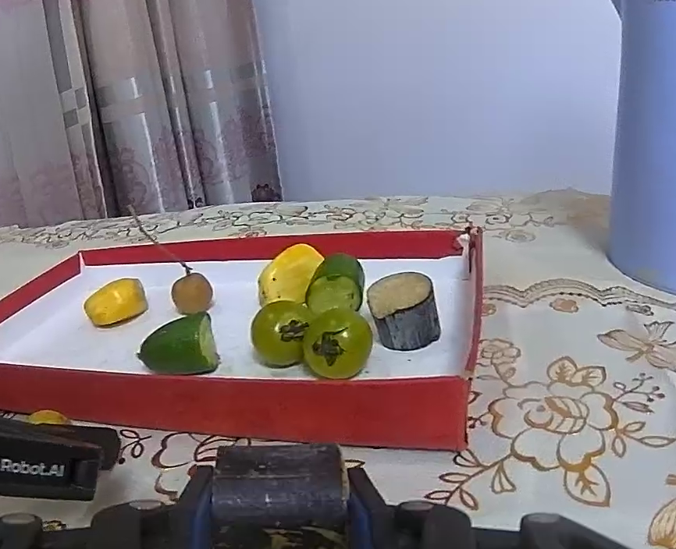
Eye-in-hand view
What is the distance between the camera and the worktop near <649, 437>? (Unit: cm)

21.7

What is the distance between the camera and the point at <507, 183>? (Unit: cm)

111.0

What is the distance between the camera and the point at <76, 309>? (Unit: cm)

41.2

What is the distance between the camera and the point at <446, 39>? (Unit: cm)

106.7

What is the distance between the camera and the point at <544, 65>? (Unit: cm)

97.7

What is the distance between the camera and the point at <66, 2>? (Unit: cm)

86.3

